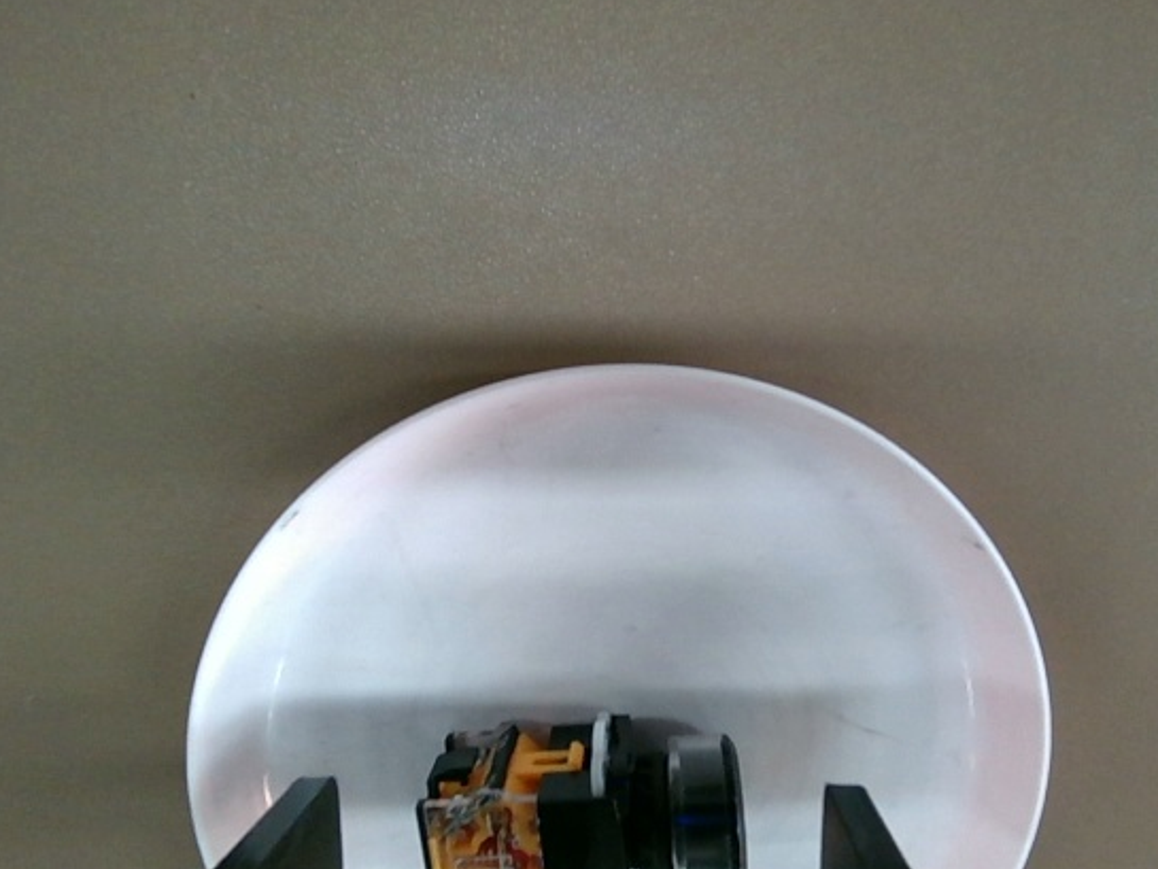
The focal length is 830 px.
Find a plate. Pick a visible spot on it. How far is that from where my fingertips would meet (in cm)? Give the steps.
Where the fingertips would meet: pixel (588, 804), depth ~ 16.4 cm
Plate: pixel (687, 544), depth ~ 17.9 cm
Forward = object depth - fingertip depth = 17.9 - 16.4 = 1.5 cm
Right of the fingertips ~ 2.1 cm
Down from the fingertips ~ -5.1 cm
Distance = sqrt(forward**2 + right**2 + down**2) = sqrt(1.5**2 + 2.1**2 + (-5.1)**2) = 5.7 cm
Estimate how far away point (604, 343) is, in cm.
17.0
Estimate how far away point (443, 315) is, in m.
0.167
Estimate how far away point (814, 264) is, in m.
0.169
